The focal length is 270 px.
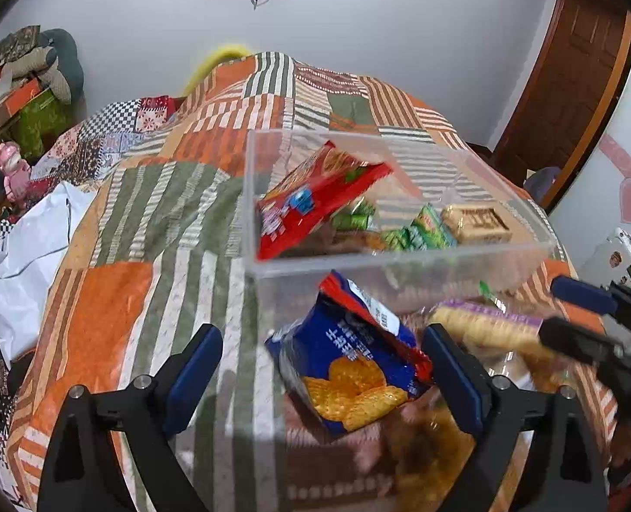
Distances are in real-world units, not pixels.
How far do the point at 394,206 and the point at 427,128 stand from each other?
38.6 centimetres

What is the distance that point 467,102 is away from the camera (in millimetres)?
1519

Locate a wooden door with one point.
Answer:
[573,82]

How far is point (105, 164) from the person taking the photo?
58.0 centimetres

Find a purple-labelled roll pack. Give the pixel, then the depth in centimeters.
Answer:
(487, 324), 13.0 centimeters

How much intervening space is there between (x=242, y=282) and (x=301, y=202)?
8.3cm

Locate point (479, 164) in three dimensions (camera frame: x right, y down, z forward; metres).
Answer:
(0.187, -0.104, 0.250)

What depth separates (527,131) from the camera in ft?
4.653

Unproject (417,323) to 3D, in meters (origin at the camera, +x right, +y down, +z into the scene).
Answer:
(0.075, 0.051, 0.184)

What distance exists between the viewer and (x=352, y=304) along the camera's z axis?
94 millimetres

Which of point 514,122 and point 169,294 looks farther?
point 514,122

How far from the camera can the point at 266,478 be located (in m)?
0.107

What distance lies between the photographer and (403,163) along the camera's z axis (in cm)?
26.6

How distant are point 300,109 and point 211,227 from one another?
0.347 metres

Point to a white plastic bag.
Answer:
(22,251)

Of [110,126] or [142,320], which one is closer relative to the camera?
[142,320]

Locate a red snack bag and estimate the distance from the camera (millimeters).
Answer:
[317,199], 153 millimeters

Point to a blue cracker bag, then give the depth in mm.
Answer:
(348,363), 99 mm

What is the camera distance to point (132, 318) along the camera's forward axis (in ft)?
0.525

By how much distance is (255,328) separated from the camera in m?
0.177

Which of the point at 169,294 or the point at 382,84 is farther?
the point at 382,84

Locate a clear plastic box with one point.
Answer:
(391, 257)

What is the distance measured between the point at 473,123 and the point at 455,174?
204.3cm
